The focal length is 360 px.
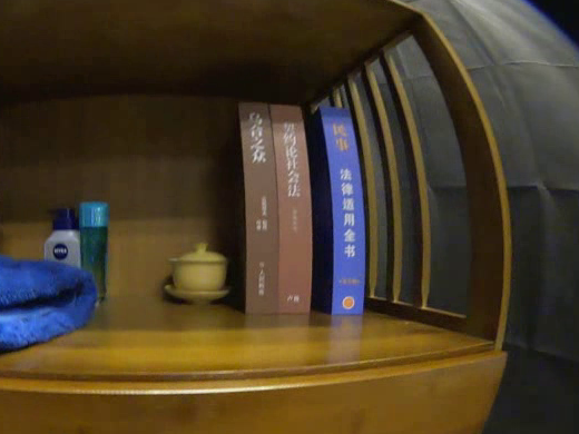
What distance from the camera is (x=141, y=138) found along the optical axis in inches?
20.18

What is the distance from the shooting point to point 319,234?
418mm

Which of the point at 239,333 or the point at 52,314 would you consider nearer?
the point at 52,314

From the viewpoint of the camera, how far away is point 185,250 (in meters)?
0.51

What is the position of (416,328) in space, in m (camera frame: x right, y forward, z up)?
(0.126, 0.316, -0.107)

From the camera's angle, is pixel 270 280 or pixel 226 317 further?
pixel 270 280

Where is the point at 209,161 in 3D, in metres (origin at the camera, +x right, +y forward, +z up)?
(-0.115, 0.546, 0.098)

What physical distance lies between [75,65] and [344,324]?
1.580ft

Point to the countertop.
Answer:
[214,338]

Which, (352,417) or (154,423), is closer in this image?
(154,423)

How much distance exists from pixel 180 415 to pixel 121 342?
3.83 inches

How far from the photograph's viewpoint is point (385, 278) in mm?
455

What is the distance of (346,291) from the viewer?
394 mm

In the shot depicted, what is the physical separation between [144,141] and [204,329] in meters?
0.37

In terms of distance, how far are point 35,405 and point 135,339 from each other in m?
0.11

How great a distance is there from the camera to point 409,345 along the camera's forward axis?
24.8 cm

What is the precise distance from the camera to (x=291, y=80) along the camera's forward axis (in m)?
0.53

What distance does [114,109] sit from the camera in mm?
504

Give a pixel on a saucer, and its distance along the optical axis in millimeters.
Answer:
[198,298], 412 millimeters
